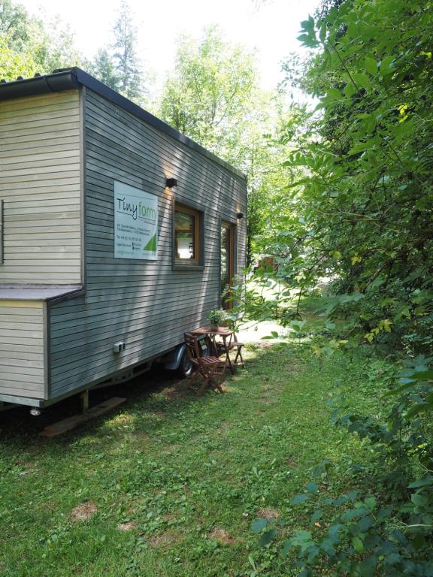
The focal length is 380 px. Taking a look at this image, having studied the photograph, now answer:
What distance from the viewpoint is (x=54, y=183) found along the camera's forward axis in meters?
3.85

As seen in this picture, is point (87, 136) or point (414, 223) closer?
point (414, 223)

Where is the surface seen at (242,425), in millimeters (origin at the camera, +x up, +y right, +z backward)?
(-1472, 278, -4109)

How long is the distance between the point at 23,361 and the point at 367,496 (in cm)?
288

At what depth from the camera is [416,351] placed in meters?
1.87

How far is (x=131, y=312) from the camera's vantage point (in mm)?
4629

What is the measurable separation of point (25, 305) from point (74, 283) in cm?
55

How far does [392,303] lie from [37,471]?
123 inches

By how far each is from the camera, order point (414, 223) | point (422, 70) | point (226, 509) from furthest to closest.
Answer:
point (226, 509) → point (414, 223) → point (422, 70)

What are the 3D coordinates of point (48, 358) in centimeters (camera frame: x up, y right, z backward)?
(-60, -144, -328)

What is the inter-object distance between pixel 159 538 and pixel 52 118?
3767 mm

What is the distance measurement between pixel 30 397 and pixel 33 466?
58cm

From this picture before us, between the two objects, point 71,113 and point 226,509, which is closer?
point 226,509

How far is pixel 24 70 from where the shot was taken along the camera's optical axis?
11.7 m

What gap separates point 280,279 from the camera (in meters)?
1.59

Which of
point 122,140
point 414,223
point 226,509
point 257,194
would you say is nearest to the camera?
point 414,223

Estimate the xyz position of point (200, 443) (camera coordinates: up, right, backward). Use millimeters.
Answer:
(-1502, -156, -3707)

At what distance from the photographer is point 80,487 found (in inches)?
116

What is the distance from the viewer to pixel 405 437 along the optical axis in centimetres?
277

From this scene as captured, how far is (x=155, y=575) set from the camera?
2.09 metres

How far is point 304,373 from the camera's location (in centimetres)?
619

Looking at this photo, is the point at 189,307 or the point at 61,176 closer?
the point at 61,176

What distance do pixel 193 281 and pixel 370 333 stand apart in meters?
4.98
